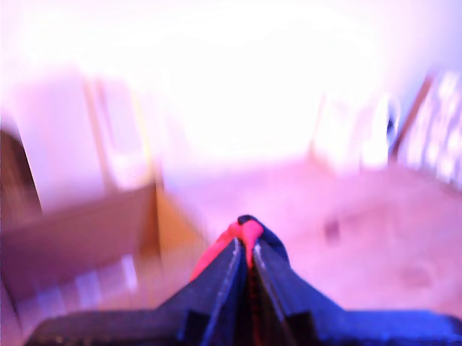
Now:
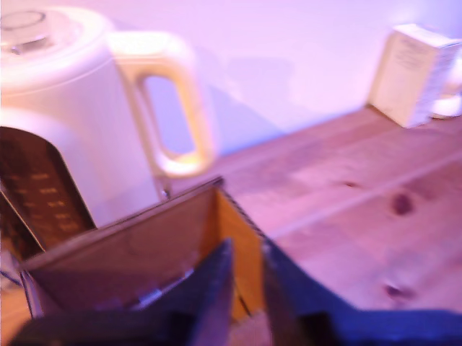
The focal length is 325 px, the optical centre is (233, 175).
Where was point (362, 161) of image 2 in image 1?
[298, 194]
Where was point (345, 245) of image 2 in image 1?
hidden
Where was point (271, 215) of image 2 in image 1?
[212, 231]
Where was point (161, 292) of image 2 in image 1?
[93, 276]
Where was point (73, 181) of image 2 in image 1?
[26, 162]
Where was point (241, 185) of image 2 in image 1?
[188, 205]
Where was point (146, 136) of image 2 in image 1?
[100, 136]
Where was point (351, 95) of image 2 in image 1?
[294, 141]
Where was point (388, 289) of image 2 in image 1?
hidden
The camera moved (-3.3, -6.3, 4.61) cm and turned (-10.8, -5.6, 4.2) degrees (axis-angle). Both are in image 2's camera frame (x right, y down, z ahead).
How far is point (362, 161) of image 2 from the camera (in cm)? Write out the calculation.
In image 1: (298, 194)
Lens distortion: small
Corrected for the turn = (298, 194) rotated by (10.8, 5.6, -4.2) degrees = (332, 126)
Shift in y = 126 - 161 = -35 px
Pixels from centre = 126 - 175 = -49 px
Depth = (focal length * move down - pixels from centre * move ahead) / shift = (325 * (-6.3) - (-49) * 4.61) / (-35) = (-2047.5 - (-225.89)) / (-35) = -1821.61 / (-35) = 52.0 cm
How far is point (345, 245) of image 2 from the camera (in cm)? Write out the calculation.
In image 1: hidden, so can't triangulate
Estimated depth ≈ 41.2 cm
